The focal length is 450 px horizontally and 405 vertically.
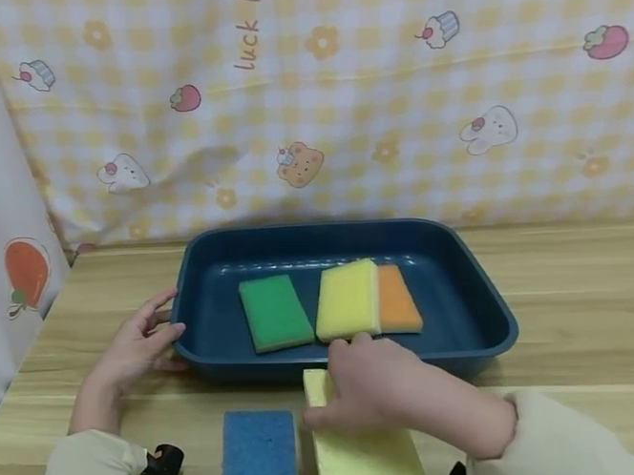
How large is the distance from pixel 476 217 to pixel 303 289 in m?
0.307

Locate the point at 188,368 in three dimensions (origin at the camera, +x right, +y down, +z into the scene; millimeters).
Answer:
(-144, 165, 489)

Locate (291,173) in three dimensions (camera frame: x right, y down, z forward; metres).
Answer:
(-0.035, -0.096, 0.608)

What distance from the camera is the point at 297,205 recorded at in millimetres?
639

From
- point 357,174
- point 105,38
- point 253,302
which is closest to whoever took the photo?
point 105,38

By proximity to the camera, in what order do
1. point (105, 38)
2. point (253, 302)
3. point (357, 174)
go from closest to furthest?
point (105, 38) → point (253, 302) → point (357, 174)

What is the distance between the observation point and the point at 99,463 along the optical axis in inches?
13.17

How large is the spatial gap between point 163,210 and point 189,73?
0.233 m

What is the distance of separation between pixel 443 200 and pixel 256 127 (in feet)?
0.969

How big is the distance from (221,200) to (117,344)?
0.295 meters

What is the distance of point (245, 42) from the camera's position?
0.527 meters

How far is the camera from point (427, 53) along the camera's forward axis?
54.3cm

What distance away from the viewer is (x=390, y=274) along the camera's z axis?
583 millimetres

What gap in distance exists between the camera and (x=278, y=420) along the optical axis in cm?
43.2

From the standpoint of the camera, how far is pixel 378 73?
21.37 inches

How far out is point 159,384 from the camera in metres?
0.474

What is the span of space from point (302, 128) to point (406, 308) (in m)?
0.279

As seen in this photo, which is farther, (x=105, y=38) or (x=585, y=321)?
(x=585, y=321)

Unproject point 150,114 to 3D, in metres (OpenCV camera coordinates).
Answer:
(-0.203, -0.169, 0.520)

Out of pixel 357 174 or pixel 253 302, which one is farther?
pixel 357 174

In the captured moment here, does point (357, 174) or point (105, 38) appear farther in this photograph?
point (357, 174)

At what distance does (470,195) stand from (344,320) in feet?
0.983

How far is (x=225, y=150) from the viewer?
597mm
